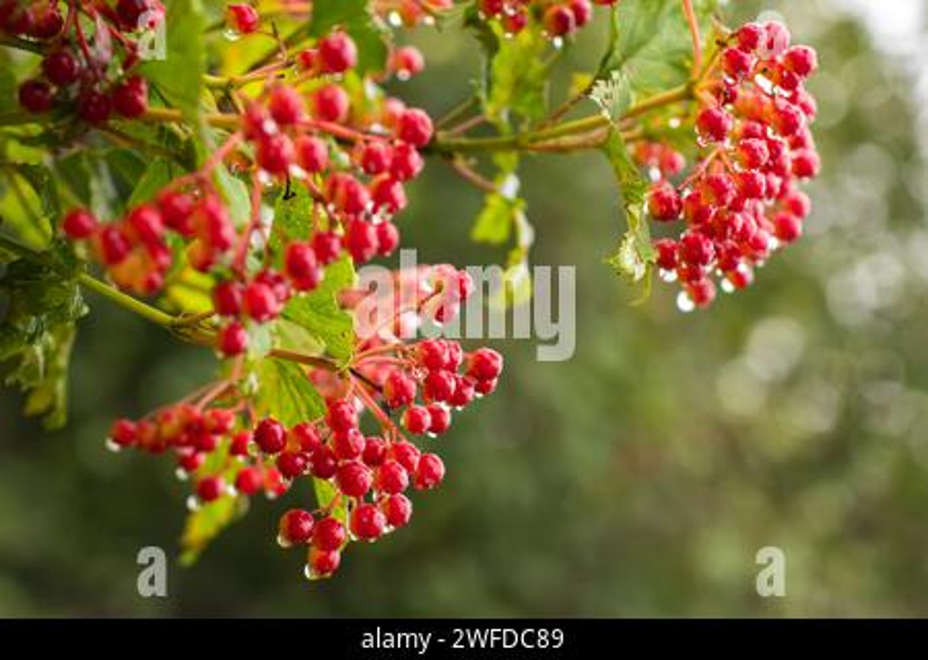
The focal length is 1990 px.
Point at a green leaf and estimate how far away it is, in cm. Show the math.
Location: (634, 215)
Opposite edges: (617, 130), (644, 293)
Apparent size = sqrt((644 - 617)^2 + (293 - 130)^2) = 165 px
Real size: about 3.8 cm
Distance from the camera = focal length * real size / apparent size = 1990 * 3.8 / 165 = 45.8 cm
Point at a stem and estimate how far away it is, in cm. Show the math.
Location: (557, 130)
Opposite edges: (434, 149), (691, 95)
Apparent size = sqrt((691 - 434)^2 + (149 - 95)^2) = 263 px
Real size: about 6.6 cm
Distance from the camera = focal length * real size / apparent size = 1990 * 6.6 / 263 = 49.9 cm
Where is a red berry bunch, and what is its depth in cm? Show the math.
Location: (328, 438)
Opposite edges: (114, 446), (493, 388)
Apparent size = sqrt((493 - 114)^2 + (446 - 388)^2) = 383 px
Real size: about 8.8 cm
Distance from the camera = focal length * real size / apparent size = 1990 * 8.8 / 383 = 45.7 cm
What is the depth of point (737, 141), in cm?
45.5
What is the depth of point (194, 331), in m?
0.448
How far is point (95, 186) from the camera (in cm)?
41.7
